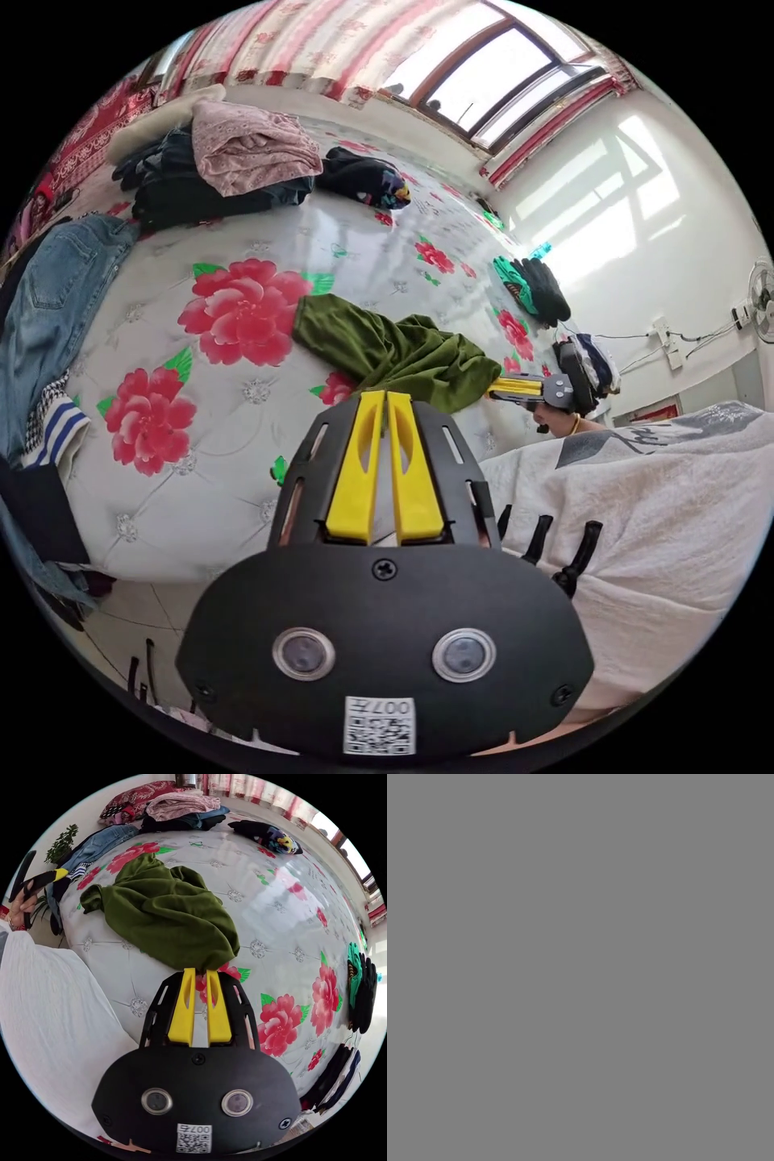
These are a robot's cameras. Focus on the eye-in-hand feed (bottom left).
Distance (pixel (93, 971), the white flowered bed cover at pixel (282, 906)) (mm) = 535
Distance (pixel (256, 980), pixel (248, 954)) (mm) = 57
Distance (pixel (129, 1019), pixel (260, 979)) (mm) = 286
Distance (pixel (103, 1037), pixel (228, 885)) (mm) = 479
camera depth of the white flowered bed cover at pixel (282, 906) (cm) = 23.5
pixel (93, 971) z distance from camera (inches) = 8.3
